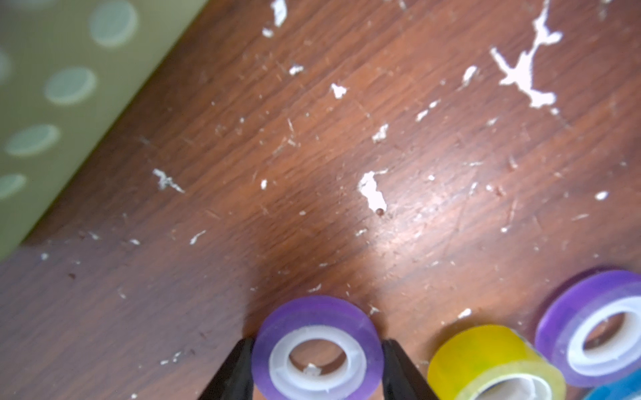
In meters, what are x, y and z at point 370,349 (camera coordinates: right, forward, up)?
(0.018, 0.084, -0.047)

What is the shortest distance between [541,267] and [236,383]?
12.2 centimetres

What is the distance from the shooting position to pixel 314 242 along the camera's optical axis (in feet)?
0.265

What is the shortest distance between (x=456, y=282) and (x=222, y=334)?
96 mm

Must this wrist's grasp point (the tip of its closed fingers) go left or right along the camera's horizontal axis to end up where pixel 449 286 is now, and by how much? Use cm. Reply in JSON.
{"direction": "right", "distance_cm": 5.2}

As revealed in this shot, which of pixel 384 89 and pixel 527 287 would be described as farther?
pixel 527 287

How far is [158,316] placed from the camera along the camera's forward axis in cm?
8.5

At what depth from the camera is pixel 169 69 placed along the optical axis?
0.203 ft

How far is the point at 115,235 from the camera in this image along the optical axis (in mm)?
74

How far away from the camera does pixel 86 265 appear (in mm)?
77

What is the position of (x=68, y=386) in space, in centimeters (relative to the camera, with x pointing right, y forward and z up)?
(-10.4, 9.2, -6.5)

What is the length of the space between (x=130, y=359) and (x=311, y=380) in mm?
74

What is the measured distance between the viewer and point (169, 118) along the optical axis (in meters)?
0.066

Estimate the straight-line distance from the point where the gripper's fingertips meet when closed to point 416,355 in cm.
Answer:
4.4

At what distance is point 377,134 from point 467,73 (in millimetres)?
31

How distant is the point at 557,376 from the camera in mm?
89

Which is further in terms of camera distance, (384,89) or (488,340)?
(488,340)

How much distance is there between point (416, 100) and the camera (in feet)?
0.229

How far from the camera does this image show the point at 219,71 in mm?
63

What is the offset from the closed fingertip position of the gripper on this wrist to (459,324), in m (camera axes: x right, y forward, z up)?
(0.060, 0.002, 0.007)

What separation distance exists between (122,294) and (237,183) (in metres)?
0.058

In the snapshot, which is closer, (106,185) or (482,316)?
(106,185)

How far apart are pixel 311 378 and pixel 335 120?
0.094 metres

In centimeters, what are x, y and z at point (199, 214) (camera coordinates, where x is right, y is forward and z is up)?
(-4.1, 7.5, 0.0)
